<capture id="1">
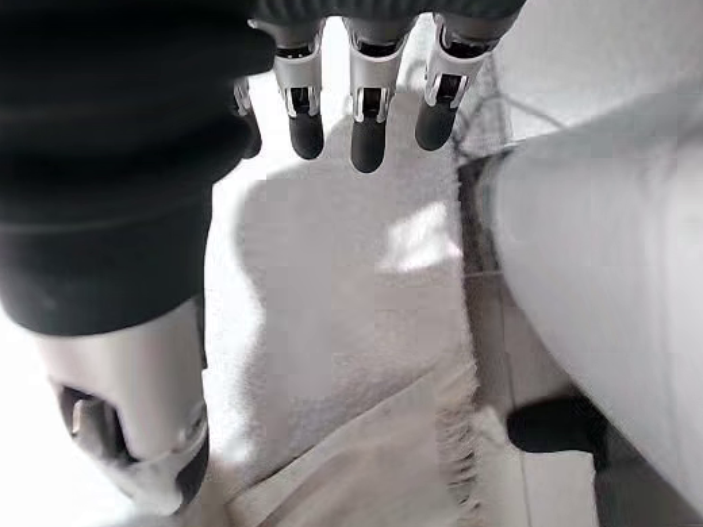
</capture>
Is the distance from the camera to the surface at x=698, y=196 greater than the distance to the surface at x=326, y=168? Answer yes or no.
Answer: no
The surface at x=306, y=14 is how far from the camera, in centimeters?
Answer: Approximately 10.5 cm.
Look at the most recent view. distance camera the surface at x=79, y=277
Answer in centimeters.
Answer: I'd estimate 10.0 cm.
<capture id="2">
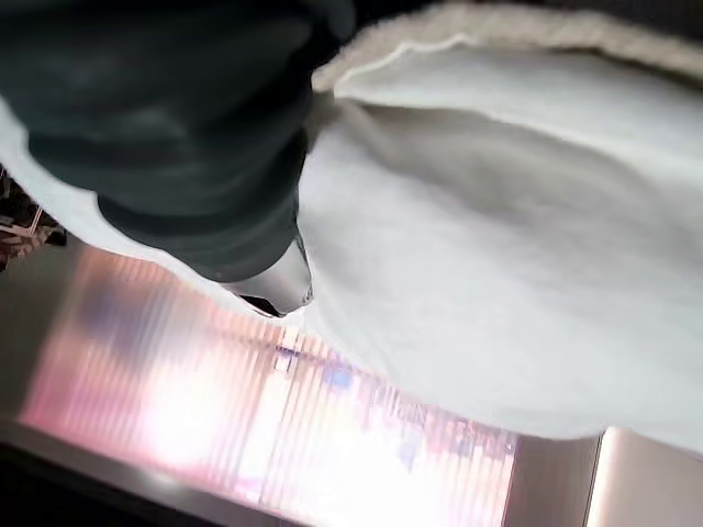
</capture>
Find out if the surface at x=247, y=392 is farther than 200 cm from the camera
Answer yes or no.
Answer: no
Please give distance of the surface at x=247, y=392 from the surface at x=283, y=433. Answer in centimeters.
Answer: It comes to 25.1 cm.
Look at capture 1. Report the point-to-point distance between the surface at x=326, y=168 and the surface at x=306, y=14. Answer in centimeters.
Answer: I'd say 23.7 cm.
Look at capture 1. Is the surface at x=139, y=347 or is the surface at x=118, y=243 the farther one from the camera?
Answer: The surface at x=139, y=347 is deeper.
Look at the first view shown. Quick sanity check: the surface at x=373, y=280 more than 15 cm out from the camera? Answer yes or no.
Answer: yes
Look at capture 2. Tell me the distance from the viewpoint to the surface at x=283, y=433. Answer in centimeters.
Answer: About 160.5 cm from the camera.
